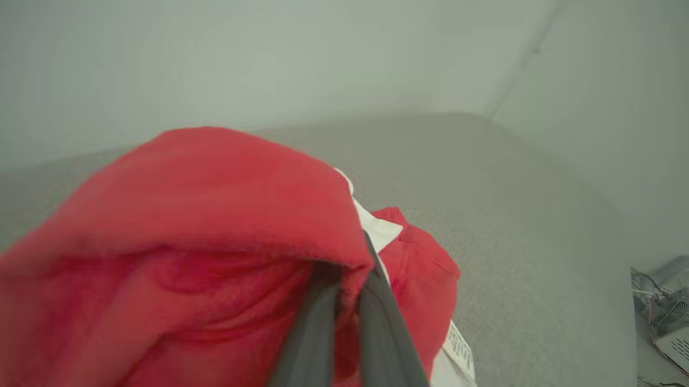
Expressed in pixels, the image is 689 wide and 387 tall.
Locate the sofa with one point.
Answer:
(511, 215)

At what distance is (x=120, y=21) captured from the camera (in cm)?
27.4

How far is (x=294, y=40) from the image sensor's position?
410mm

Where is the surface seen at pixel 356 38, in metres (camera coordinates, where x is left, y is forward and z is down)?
(-0.021, 0.447, -0.299)

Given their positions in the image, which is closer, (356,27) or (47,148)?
(47,148)

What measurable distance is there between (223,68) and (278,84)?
0.297ft

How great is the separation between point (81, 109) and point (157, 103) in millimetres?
85

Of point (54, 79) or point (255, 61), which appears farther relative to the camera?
point (255, 61)

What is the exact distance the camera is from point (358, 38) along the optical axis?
44.8 cm

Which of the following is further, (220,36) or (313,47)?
(313,47)

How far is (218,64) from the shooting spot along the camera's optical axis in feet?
1.231

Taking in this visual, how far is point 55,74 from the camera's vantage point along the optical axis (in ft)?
0.885

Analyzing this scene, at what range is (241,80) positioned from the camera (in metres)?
0.411

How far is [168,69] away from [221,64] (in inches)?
2.74

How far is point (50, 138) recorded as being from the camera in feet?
1.019

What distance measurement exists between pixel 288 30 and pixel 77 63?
10.53 inches

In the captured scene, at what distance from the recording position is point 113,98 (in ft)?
1.064

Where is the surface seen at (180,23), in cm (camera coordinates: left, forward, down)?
(19.8, 31.2, -23.2)
